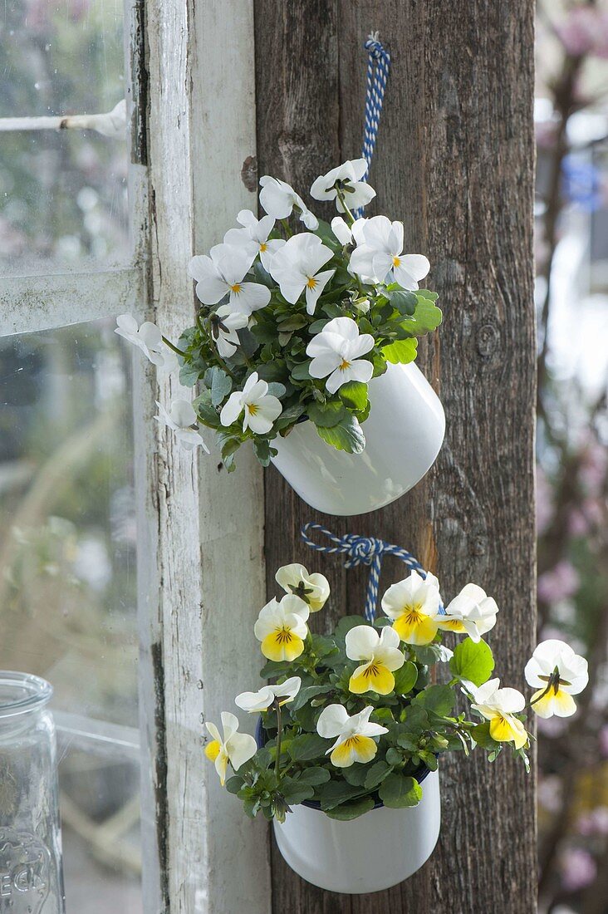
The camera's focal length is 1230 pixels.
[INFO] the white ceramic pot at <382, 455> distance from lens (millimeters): 632
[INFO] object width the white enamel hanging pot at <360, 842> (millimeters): 83
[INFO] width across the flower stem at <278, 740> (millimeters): 2
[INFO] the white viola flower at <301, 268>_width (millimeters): 32
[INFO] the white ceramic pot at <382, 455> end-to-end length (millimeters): 87
